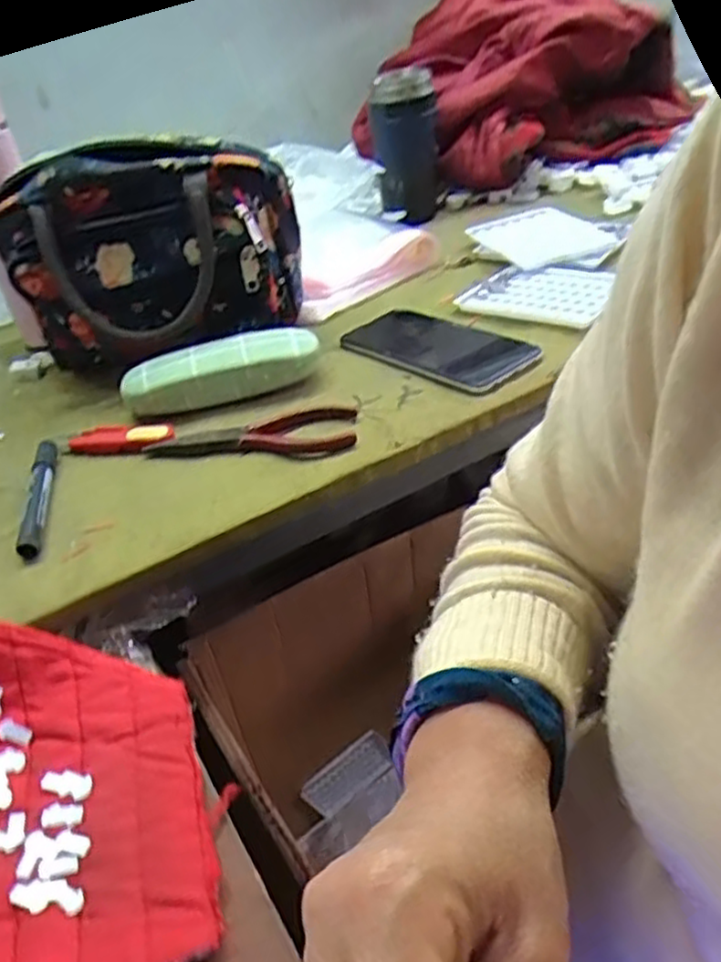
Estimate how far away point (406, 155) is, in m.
0.810
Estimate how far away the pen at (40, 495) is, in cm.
50.3
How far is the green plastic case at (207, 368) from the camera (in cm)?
57.3
